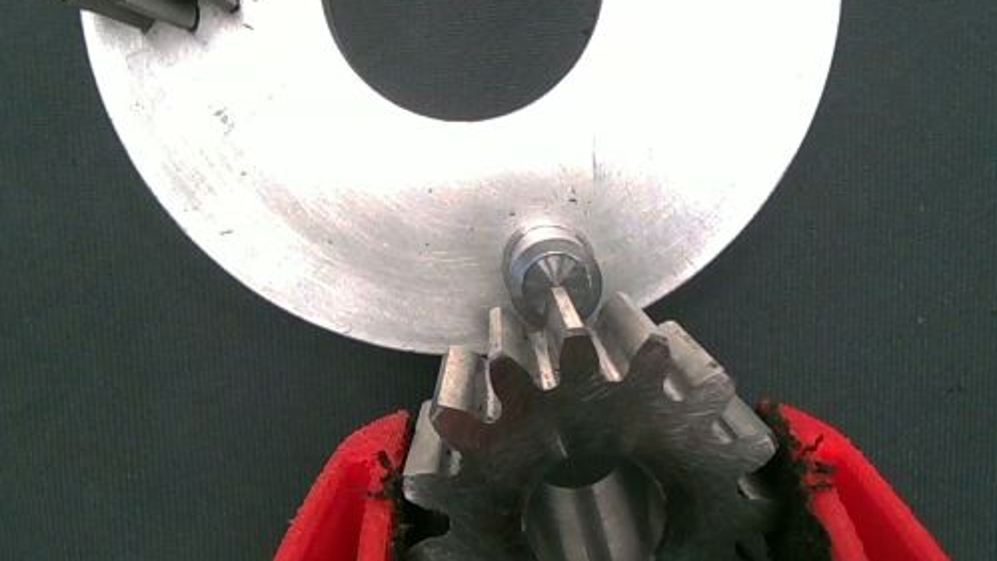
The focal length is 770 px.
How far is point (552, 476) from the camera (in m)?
0.095
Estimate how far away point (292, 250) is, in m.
0.140
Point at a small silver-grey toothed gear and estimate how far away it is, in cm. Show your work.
Pixel: (584, 454)
Edges: (406, 472), (774, 514)
Span in the image = sqrt((774 - 406)**2 + (514 - 472)**2) = 370 px
Actual span ~ 4.0 cm
Distance = focal length * actual span / span in the image = 770 * 4.0 / 370 = 8.3 cm
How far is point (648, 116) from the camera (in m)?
0.138
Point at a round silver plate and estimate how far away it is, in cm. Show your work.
Pixel: (354, 208)
Edges: (92, 58), (830, 58)
Span in the image = 830 - 92 = 738 px
Actual span ~ 13.0 cm
Distance = focal length * actual span / span in the image = 770 * 13.0 / 738 = 13.6 cm
